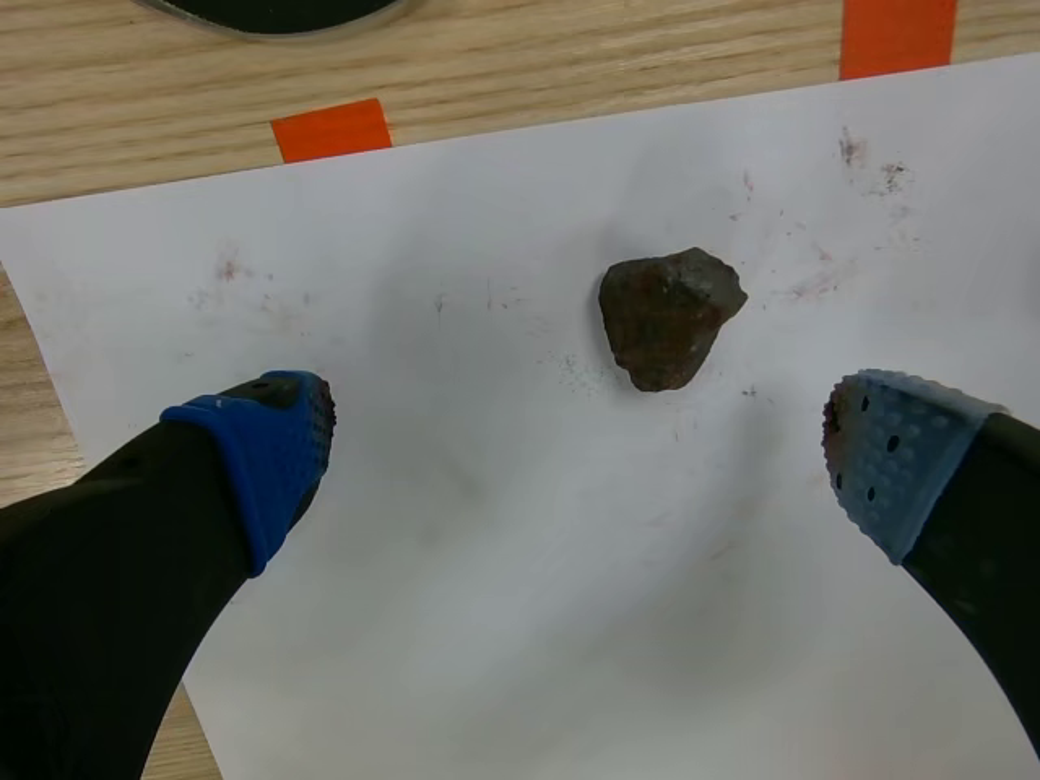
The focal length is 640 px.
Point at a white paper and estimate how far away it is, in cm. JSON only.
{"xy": [488, 571], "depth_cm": 15.3}
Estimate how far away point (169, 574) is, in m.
0.077
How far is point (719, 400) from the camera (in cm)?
13.8
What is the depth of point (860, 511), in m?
0.101
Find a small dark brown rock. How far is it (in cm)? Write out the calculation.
Location: (670, 317)
Opposite edges: (606, 334), (742, 307)
Apparent size = sqrt((742 - 606)**2 + (334 - 307)**2) = 139 px
Real size ~ 2.5 cm
Depth = focal length * real size / apparent size = 640 * 2.5 / 139 = 11.5 cm
